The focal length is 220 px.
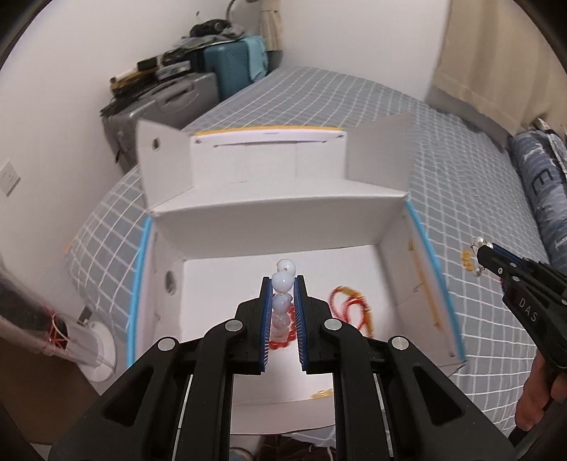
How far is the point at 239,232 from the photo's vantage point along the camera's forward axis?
11.10 inches

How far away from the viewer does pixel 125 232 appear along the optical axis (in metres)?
0.347

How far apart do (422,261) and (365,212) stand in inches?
4.00

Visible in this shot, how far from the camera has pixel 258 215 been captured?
10.28 inches

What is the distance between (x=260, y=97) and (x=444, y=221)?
77.6 centimetres

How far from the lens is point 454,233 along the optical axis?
0.390 metres

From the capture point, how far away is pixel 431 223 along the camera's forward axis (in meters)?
0.402

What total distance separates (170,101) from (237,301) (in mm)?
699

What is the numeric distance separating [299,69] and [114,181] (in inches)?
41.81

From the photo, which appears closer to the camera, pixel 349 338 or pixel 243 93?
pixel 349 338

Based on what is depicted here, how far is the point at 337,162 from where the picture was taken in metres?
0.462

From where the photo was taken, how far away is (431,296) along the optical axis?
210 mm

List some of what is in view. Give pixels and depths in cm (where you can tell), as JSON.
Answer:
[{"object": "pale pink bead bracelet", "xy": [281, 306]}, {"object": "open white box", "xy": [284, 227], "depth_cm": 28.6}]

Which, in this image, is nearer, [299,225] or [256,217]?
[256,217]

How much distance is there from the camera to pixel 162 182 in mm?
267

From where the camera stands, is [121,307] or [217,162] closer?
[121,307]

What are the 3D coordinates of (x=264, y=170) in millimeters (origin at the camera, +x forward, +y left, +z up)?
(449, 37, 133)

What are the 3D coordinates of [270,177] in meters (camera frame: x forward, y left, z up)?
(0.455, 0.025, 0.119)
